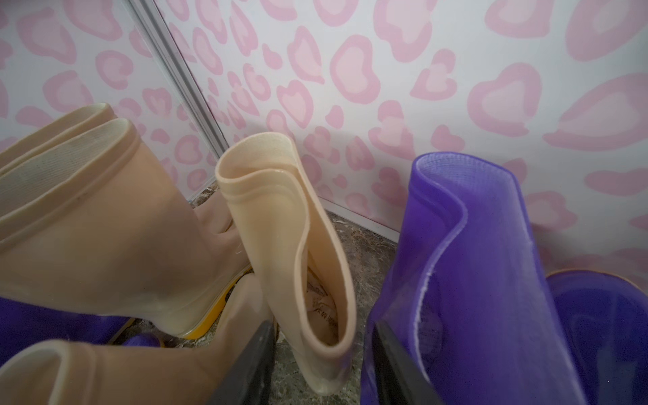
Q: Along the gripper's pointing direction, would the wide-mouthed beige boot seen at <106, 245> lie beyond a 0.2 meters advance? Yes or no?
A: no
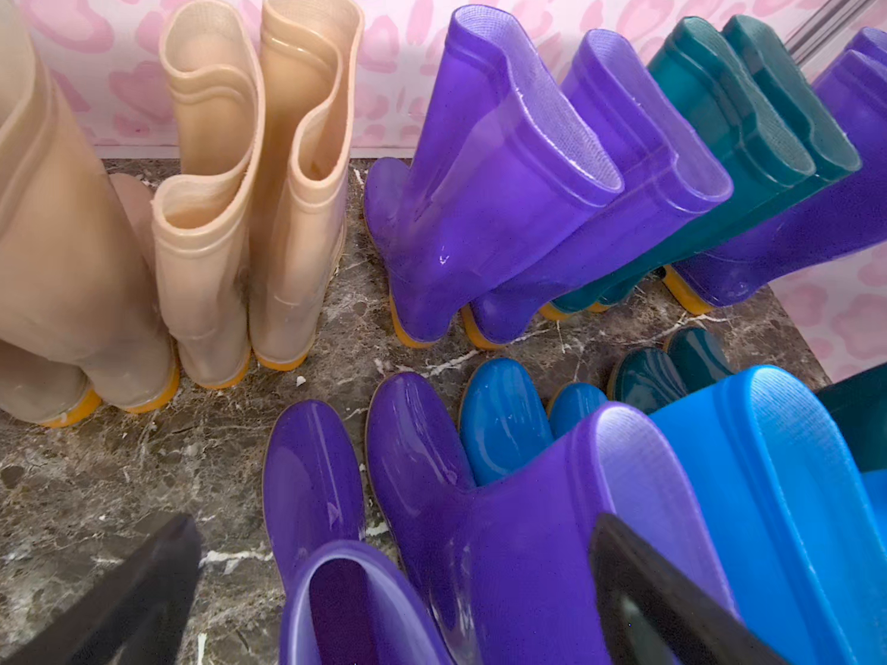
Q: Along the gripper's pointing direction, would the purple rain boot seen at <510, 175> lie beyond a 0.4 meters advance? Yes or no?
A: no
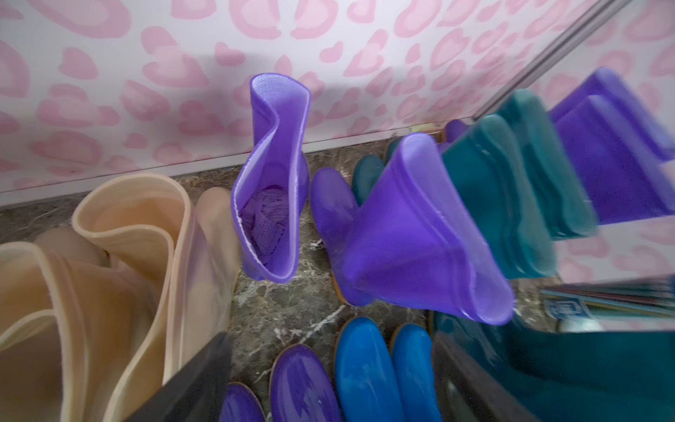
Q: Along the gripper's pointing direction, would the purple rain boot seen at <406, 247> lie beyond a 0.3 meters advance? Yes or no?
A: no
